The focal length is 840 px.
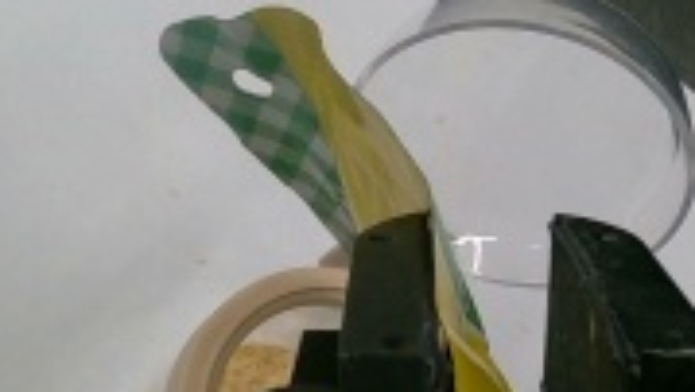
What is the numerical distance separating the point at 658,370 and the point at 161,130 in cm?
26.8

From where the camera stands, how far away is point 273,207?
32.6cm

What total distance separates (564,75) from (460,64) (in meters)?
0.022

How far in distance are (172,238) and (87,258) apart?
3.0 cm

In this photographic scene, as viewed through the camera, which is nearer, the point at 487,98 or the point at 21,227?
the point at 487,98

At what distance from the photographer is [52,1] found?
326 millimetres

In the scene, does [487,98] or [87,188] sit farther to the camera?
[87,188]

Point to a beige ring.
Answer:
(234,366)

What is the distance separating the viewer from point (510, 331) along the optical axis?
1.118ft

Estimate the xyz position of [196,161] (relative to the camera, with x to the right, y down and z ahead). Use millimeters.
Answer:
(-56, -12, 322)

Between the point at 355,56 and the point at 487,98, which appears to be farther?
the point at 355,56

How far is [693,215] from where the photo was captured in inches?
15.93

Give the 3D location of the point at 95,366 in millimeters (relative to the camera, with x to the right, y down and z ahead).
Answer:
(-83, 57, 279)

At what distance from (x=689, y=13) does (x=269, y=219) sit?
1184mm

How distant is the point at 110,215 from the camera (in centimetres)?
30.1

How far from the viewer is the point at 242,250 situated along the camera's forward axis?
0.314 m

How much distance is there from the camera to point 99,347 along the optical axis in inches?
11.11

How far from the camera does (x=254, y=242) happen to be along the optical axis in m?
0.317
